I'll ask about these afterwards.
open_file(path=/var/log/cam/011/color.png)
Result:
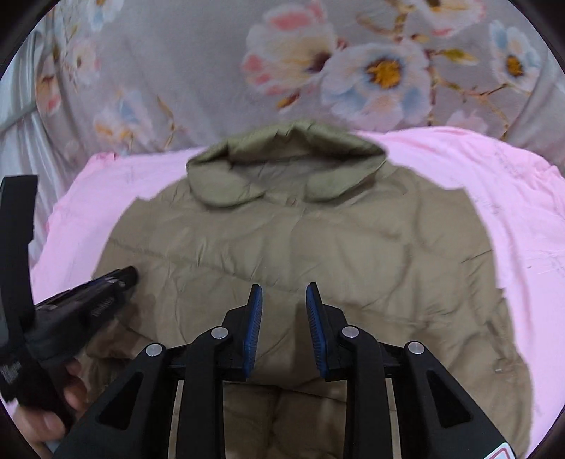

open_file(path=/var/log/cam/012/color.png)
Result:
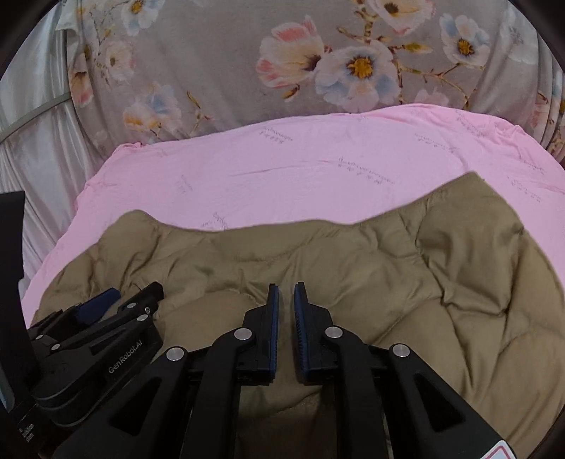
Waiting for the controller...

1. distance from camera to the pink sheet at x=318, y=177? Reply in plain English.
It's 32.3 centimetres away.
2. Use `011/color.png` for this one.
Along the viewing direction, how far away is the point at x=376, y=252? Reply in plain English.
Looks like 17.3 centimetres.
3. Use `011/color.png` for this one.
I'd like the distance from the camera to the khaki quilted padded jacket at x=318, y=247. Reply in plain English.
18.3 centimetres from the camera.
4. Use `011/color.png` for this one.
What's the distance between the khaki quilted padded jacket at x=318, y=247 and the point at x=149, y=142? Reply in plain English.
Estimated: 56.1 centimetres.
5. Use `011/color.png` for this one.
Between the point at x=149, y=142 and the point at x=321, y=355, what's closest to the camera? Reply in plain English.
Closer: the point at x=321, y=355
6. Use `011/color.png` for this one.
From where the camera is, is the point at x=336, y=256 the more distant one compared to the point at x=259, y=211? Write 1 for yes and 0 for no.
0
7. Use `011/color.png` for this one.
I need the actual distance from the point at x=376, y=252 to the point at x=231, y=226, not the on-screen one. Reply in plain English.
approx 15.0 centimetres
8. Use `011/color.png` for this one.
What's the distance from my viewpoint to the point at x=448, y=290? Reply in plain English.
Somewhere near 13.4 centimetres.
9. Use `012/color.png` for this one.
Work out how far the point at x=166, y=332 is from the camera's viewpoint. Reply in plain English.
It's about 10.8 centimetres away.
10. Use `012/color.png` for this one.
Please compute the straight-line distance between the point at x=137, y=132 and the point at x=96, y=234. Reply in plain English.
approx 47.0 centimetres
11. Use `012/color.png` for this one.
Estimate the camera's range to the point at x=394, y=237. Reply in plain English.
Roughly 13.6 centimetres.
